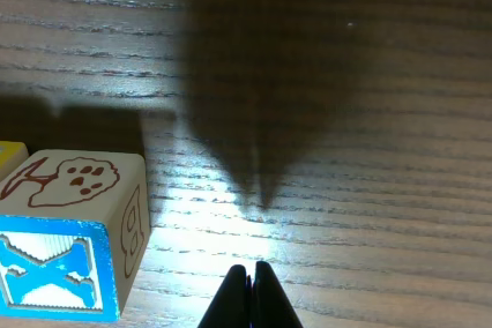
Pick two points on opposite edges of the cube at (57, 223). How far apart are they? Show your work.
True span ≈ 4.1 cm
Edge pixels: (57, 150), (57, 319)
Span in pixels = 319 - 150 = 169 px
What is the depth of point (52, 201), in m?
0.079
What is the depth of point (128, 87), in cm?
9.2
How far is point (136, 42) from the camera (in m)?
0.087
